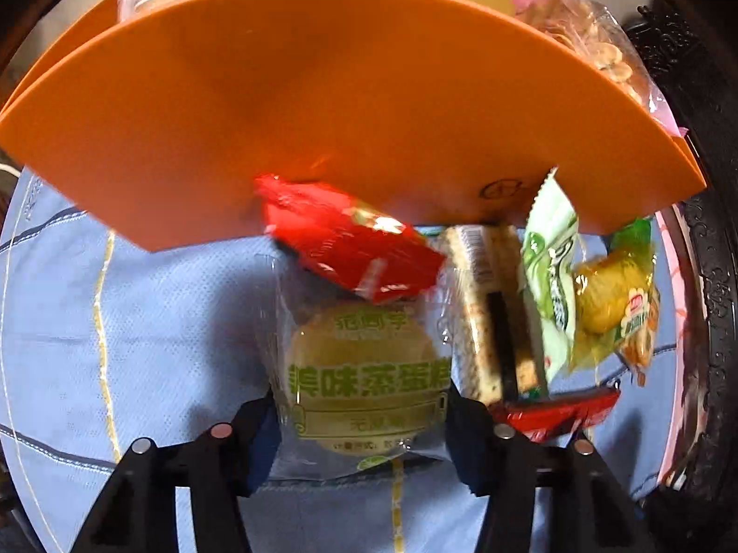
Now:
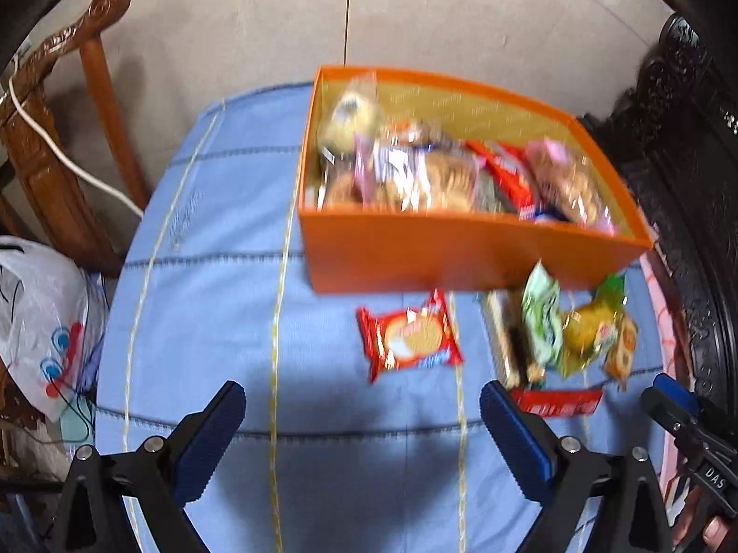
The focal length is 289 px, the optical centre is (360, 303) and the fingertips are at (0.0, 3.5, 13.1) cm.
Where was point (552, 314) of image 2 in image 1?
[563, 273]
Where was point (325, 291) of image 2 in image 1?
[164, 247]
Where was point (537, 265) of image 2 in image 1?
[549, 180]
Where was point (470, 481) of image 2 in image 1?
[413, 543]
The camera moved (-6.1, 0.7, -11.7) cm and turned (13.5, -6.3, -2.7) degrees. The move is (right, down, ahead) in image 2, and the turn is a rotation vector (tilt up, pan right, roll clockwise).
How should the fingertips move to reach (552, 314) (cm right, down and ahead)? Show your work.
In image 1: (563, 273)
Lens distortion: too large to triangulate
Depth ≈ 23.2 cm
Right of the camera ≈ 18.4 cm
Down from the camera ≈ 1.1 cm
Offset = (right, down, depth) − fingertips = (18.4, 1.1, 23.2) − (0.0, 3.5, 13.1) = (18.4, -2.4, 10.1) cm
Between the fingers? no
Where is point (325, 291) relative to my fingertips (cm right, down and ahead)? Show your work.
In image 1: (164, 247)
Lens distortion: too large to triangulate
Depth ≈ 24.8 cm
Right of the camera = (x − centre x) × depth ÷ focal length = (325 − 360) × 24.8 ÷ 289 = -3.0 cm
Down from the camera = (y − centre y) × depth ÷ focal length = (291 − 303) × 24.8 ÷ 289 = -1.0 cm
Offset = (right, down, depth) − fingertips = (-3.0, -1.0, 24.8) − (0.0, 3.5, 13.1) = (-3.0, -4.5, 11.7) cm
Between the fingers? no
